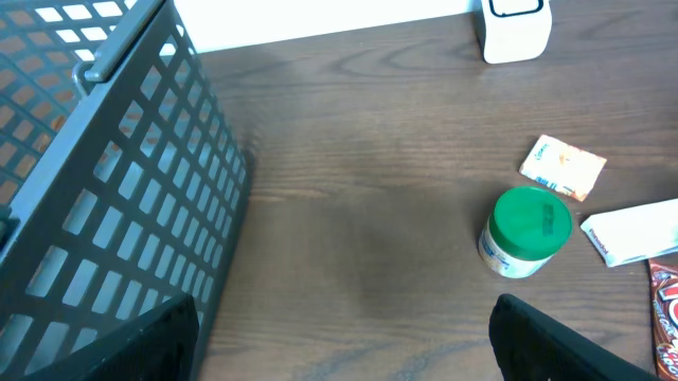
- Tell me whether the jaws would still fall short of the green-lidded jar once pushed 33cm along their axis.
[A] Yes
[B] No
- [B]
- how much do we shift the wrist sideways to center the fingers on the long white package seen at column 631, row 233
[A] left: 29.4cm
[B] right: 29.4cm
- [B]
- How far forward, along the gripper's axis, is the long white package seen at column 631, row 233 from the tips of the jaws?
[A] 14.1cm
[B] 22.1cm
- [B]
